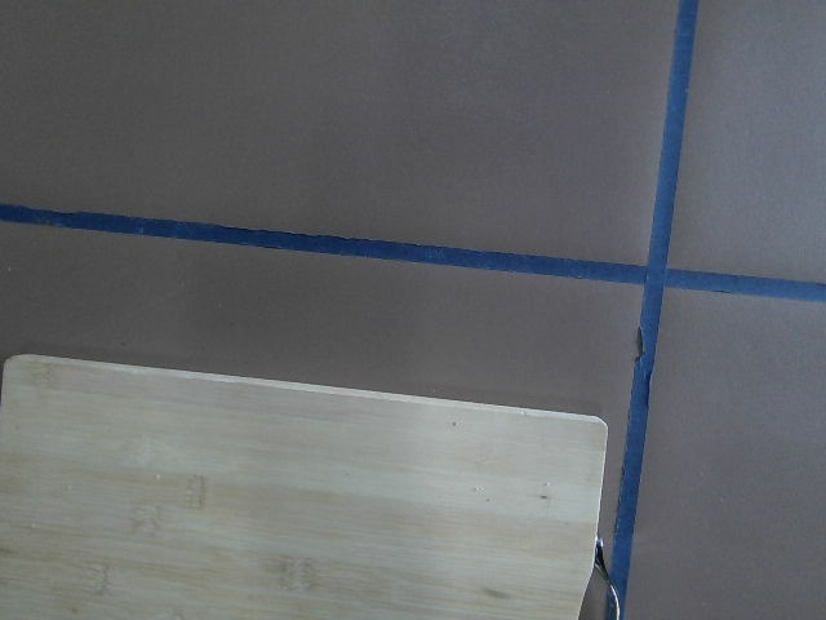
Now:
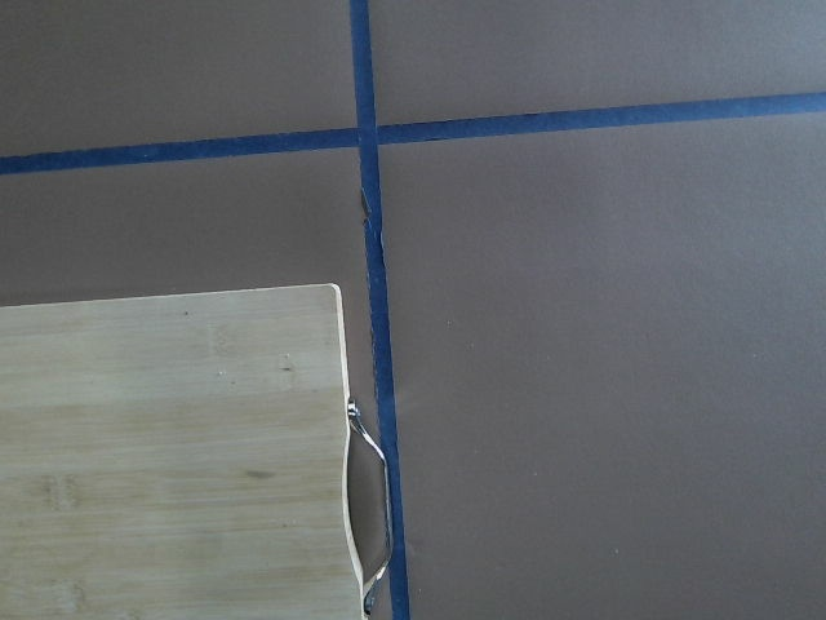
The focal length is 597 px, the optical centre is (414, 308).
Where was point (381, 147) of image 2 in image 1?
[667, 290]
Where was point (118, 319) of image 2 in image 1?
[383, 416]
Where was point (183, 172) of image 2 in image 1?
[466, 279]
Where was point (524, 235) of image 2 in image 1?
[794, 401]
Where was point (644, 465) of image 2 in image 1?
out of view
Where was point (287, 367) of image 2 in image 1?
[544, 495]
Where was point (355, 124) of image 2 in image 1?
[645, 263]
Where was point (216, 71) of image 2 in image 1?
[516, 187]
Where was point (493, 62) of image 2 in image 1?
[795, 226]
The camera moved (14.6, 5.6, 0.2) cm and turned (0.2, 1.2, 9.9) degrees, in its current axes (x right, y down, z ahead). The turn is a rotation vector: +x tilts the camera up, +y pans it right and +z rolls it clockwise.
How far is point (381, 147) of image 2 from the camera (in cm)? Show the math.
Match in image 1: (667, 290)
Lens distortion: small
With the camera's turn undone = (667, 290) rotated by (-0.2, -1.2, -9.9) degrees = (646, 250)
Parallax in x = 646 - 381 = 265 px
Pixels from centre = 646 - 414 = 232 px
Depth = (focal length * move right - pixels from centre * move ahead) / parallax = (597 * 14.6 - 232 * 0.2) / 265 = (8716.2 - 46.4) / 265 = 8669.8 / 265 = 32.7 cm
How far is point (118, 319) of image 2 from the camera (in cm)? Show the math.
Match in image 1: (383, 416)
Lens distortion: small
With the camera's turn undone = (383, 416) rotated by (-0.2, -1.2, -9.9) degrees = (390, 423)
Parallax in x = 390 - 118 = 272 px
Pixels from centre = 390 - 414 = -24 px
Depth = (focal length * move right - pixels from centre * move ahead) / parallax = (597 * 14.6 - (-24) * 0.2) / 272 = (8716.2 - (-4.8)) / 272 = 8721 / 272 = 32.1 cm
